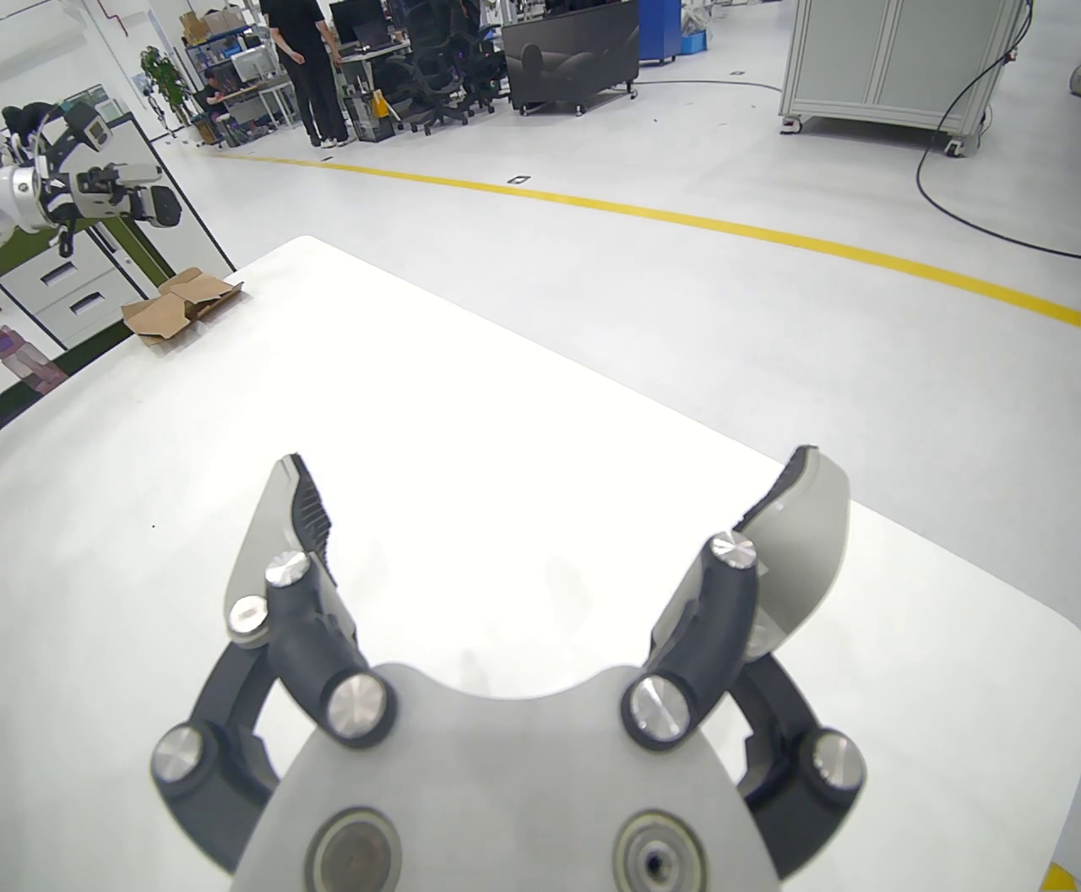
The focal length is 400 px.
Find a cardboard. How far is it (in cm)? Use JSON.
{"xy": [192, 292], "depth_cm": 58.0}
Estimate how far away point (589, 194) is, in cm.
217.9
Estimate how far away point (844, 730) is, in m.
0.17
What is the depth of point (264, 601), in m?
0.08
